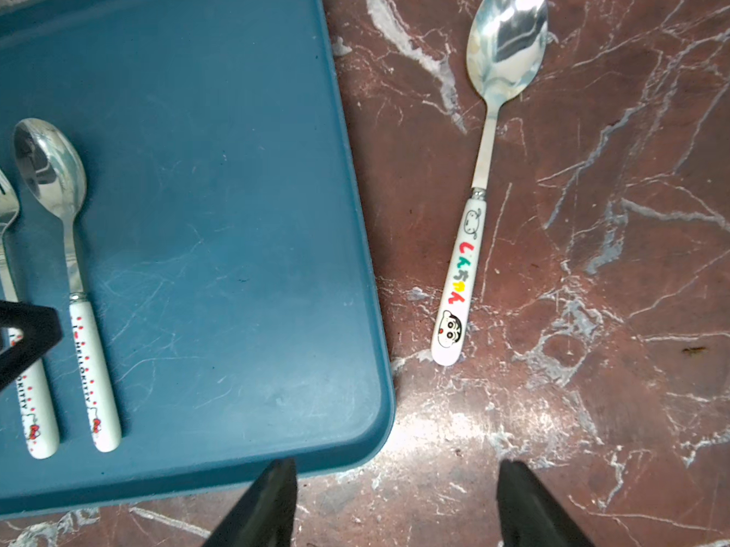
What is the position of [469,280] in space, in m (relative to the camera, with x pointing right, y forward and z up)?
(0.054, 0.184, -0.003)

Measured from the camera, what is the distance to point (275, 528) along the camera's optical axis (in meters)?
0.084

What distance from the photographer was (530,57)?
16.7 cm

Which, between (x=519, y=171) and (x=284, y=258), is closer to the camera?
(x=519, y=171)

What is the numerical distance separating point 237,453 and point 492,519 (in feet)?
0.492

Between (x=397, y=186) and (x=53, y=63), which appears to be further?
(x=53, y=63)

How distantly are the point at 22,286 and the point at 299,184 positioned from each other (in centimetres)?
18.4

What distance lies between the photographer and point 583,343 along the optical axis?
0.184m

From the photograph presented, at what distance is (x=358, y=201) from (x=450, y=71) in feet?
0.265

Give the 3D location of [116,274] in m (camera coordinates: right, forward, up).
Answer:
(-0.144, 0.228, 0.000)

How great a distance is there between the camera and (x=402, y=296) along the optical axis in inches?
7.96

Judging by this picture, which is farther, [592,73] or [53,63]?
[53,63]

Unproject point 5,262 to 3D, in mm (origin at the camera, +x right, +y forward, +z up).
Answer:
(-211, 235, 6)

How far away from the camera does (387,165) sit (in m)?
0.200

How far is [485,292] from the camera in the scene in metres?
0.193

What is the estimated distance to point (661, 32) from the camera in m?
0.168

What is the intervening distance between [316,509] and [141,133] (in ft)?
0.745

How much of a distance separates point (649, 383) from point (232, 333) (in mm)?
227

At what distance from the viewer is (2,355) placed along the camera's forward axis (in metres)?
0.160

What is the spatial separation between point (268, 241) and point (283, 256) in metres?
0.011

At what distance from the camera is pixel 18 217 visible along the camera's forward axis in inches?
9.41
